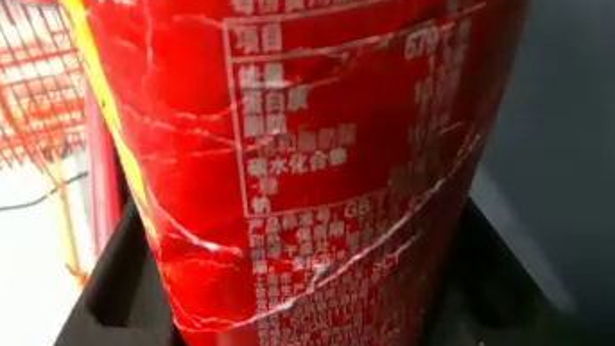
closer to camera: the point at (538, 58) or the point at (599, 156)? In the depth comparison of the point at (538, 58) and the point at (599, 156), the closer one is the point at (599, 156).
How much distance separates the camera from the point at (585, 122) in cm? The camera sees the point at (585, 122) at a depth of 27.2 centimeters.
What's nearer the camera in this picture, the point at (551, 198) or the point at (571, 69)? Weighing the point at (551, 198) against the point at (571, 69) for camera distance, the nearer is the point at (551, 198).
Give an estimate of the distance between the point at (538, 58) and the point at (551, 198). Use cm. Measured point to point, the point at (538, 58) and the point at (551, 198) are 8.6 centimeters apart.
Is the point at (562, 119) nearer than 15 centimeters to the camera or not? Yes or no? no
Between the point at (599, 156) and the point at (562, 119), what's the distance in cm? The point at (599, 156) and the point at (562, 119) are 2.5 centimeters apart.
